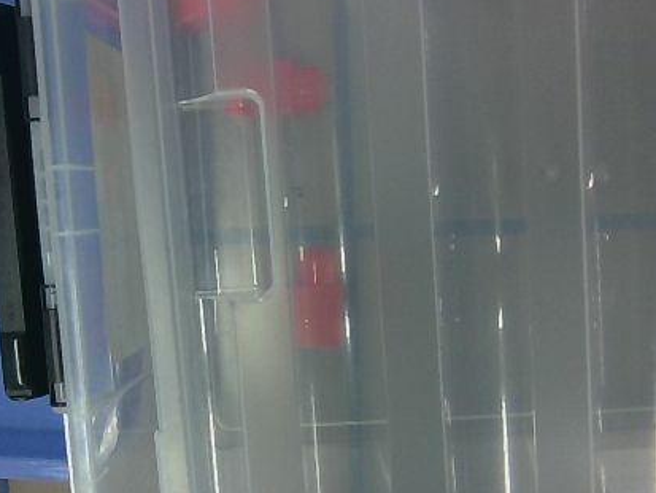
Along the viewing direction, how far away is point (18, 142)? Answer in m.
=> 0.318 m
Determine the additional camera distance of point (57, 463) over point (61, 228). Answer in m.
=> 0.152 m
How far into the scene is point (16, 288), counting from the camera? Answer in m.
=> 0.320 m
